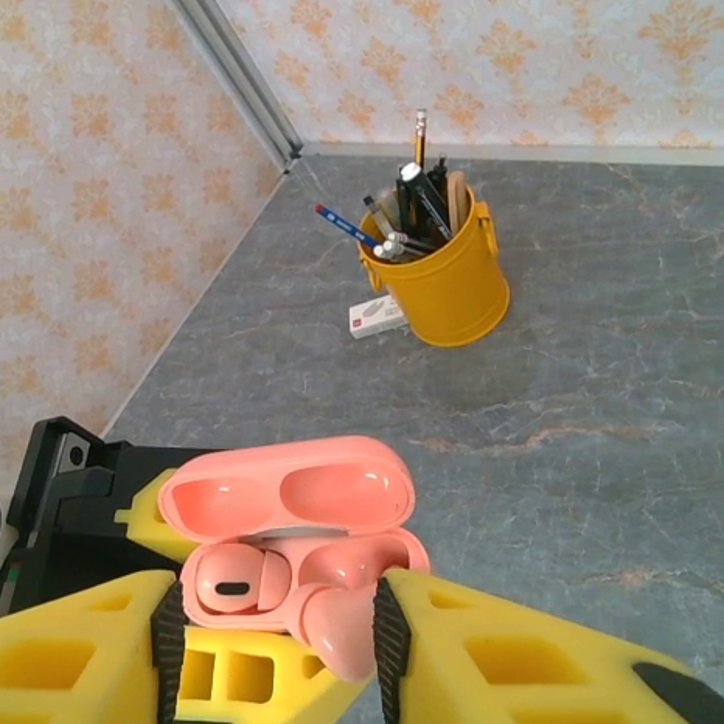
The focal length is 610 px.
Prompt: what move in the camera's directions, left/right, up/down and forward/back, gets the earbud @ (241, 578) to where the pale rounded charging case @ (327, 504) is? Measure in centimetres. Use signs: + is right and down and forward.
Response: (2.0, -1.7, 0.1)

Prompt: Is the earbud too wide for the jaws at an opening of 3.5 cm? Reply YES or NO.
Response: NO.

